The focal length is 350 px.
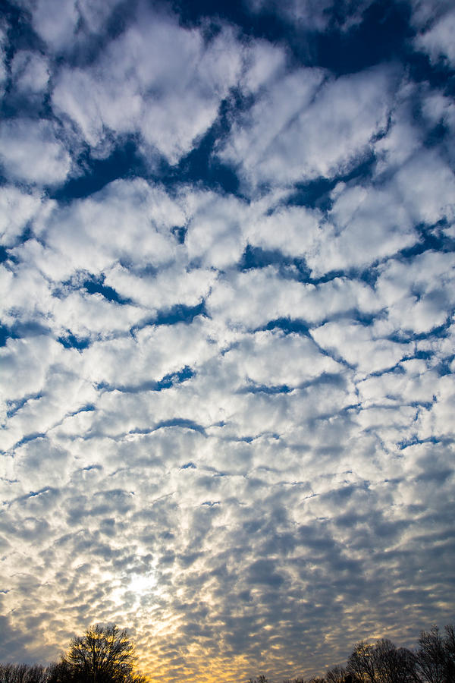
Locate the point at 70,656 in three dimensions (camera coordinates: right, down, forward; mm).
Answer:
(-23760, 47693, 53594)

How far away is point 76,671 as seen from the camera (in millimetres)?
52688

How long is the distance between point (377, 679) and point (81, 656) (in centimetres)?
6527

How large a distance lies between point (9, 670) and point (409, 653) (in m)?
86.6

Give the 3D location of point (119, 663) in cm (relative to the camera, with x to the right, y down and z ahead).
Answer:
(-1684, 5015, 5503)

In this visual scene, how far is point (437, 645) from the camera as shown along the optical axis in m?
72.0

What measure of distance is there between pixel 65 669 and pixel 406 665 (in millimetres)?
69813

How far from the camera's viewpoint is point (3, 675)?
72.3 meters

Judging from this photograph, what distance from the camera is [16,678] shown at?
235 feet

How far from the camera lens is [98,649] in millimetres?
55219

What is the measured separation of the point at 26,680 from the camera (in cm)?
7212

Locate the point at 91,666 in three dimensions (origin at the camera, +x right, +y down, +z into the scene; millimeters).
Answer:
(-20581, 49132, 53406)

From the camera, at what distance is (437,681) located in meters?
67.2

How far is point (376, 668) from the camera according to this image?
7894 centimetres

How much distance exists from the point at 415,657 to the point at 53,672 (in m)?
77.7

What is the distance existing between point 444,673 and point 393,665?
1388 cm

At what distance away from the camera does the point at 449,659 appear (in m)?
67.8
